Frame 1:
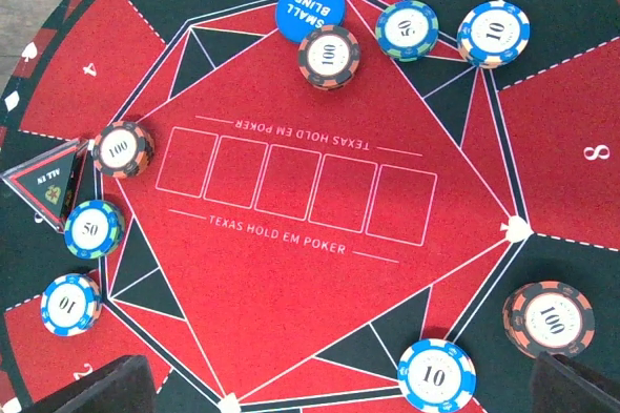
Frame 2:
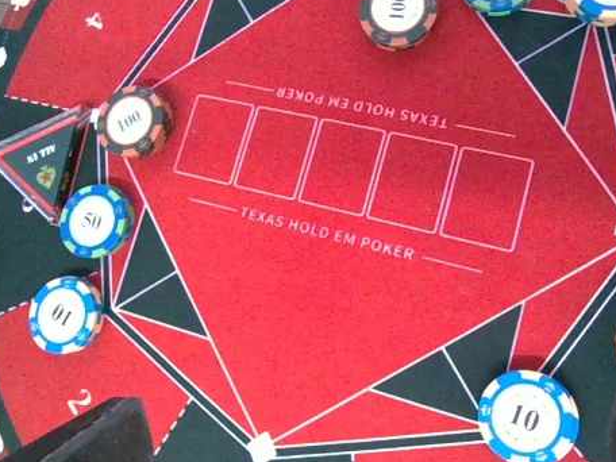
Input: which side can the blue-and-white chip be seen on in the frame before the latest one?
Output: Right
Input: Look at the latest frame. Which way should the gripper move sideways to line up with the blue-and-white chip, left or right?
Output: Right
